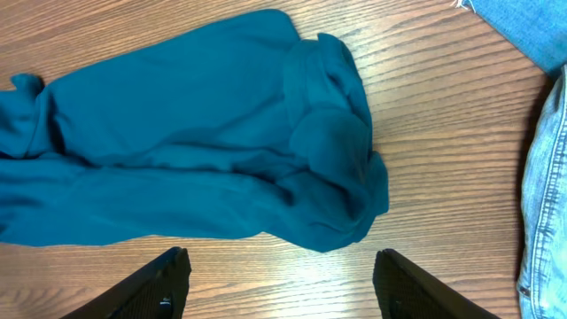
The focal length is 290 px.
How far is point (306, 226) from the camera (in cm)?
28.9
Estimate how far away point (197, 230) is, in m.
0.361
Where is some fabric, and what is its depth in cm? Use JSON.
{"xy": [542, 282], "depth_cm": 27.7}
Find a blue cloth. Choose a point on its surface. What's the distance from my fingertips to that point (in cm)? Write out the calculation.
Where the fingertips would meet: at (280, 263), depth ≈ 9.5 cm
Blue cloth: at (198, 138), depth ≈ 35.4 cm
Ahead = object depth − fingertip depth = 35.4 − 9.5 = 25.9 cm
Right of the fingertips ≈ -10.2 cm
Down from the fingertips ≈ -5.9 cm
Total distance = √(ahead² + right² + down²) = √(25.9² + (-10.2)² + (-5.9)²) = 28.5 cm
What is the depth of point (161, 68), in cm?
34.9
